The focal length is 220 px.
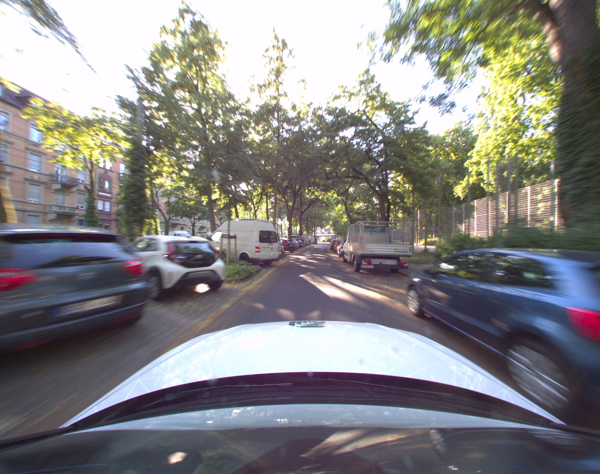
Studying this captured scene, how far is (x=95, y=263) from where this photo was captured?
10.1ft

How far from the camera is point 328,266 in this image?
12343 mm

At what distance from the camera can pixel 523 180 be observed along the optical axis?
1480cm

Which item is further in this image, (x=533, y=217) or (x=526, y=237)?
(x=533, y=217)

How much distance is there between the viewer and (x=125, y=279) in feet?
11.1

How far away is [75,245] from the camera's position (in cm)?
301

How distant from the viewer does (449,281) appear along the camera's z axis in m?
3.36

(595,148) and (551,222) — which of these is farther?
(551,222)

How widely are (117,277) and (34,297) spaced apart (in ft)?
2.55

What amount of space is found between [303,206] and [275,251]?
95.6 ft

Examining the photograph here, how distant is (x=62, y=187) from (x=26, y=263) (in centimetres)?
4032

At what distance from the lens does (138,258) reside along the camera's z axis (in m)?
3.63

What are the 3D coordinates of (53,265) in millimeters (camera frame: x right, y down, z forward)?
(-3042, 361, 2724)

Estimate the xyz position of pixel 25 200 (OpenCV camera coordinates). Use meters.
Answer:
(-32.43, -4.02, 26.11)

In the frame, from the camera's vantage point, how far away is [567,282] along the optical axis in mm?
2006

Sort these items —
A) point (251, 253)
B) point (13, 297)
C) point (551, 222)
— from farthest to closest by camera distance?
1. point (251, 253)
2. point (551, 222)
3. point (13, 297)

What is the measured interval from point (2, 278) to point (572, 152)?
12.1 m

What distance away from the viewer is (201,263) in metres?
5.74

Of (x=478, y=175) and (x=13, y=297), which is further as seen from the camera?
(x=478, y=175)

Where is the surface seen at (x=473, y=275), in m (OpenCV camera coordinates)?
(2.24, 0.53, 2.97)

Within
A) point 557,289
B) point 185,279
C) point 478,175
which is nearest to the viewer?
point 557,289

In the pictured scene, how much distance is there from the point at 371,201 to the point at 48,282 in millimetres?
25291

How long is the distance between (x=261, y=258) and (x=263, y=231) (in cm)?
136
